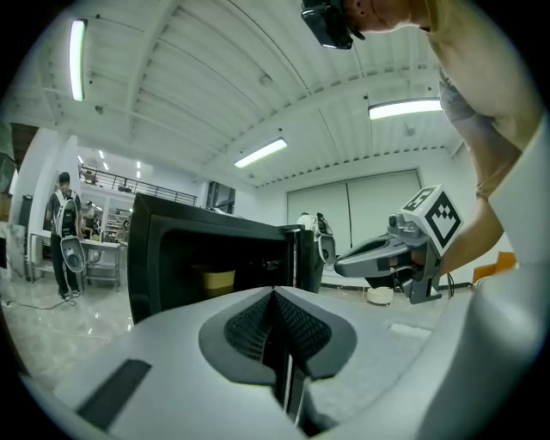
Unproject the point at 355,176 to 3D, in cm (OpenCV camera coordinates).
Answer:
(192.3, -109.7, 270.0)

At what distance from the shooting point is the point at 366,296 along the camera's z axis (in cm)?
199.0

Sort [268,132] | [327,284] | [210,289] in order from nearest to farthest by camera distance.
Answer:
1. [210,289]
2. [268,132]
3. [327,284]

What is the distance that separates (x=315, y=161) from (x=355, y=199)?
133.8cm

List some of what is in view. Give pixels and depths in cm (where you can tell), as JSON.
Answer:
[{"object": "person", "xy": [58, 265]}, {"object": "yellow container", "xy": [215, 279], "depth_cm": 33.8}]

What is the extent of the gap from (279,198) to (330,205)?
1474mm

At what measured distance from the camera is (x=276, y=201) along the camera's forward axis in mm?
3913

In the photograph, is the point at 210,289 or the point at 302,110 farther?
the point at 302,110

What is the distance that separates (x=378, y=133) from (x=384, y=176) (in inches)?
45.51

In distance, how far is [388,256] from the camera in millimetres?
134

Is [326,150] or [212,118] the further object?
[326,150]

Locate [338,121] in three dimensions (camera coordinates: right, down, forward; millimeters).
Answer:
(1015, -1612, 1637)

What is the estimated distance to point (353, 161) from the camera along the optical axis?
2636 millimetres

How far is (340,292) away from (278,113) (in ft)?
11.420

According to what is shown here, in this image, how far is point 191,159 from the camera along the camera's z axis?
8.416 ft

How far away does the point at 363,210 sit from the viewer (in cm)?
273.2

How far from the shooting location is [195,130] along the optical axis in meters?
1.767

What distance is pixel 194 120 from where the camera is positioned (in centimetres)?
157.1
